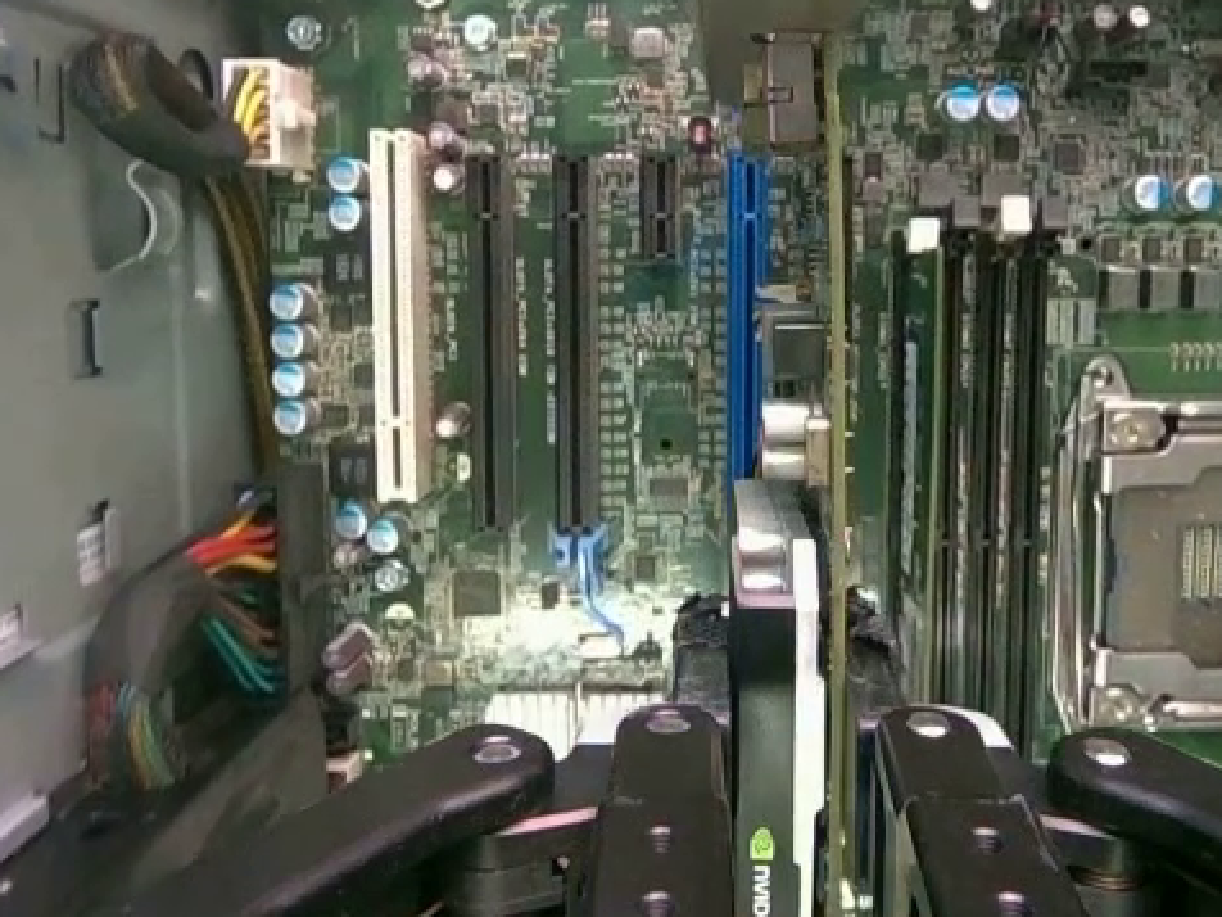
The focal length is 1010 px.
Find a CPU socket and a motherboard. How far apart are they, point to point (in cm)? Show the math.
CPU socket: pixel (1202, 512), depth ≈ 24.9 cm
Motherboard: pixel (1197, 255), depth ≈ 24.6 cm
Gap in the image plane ≈ 6.3 cm
Depth gap = 24.9 - 24.6 = 0.3 cm
Total distance = √(gap in the image plane² + depth gap²) = √(6.3² + 0.3²) = 6.3 cm
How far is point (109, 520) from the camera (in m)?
0.192
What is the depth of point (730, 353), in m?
0.239
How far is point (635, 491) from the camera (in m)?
0.248
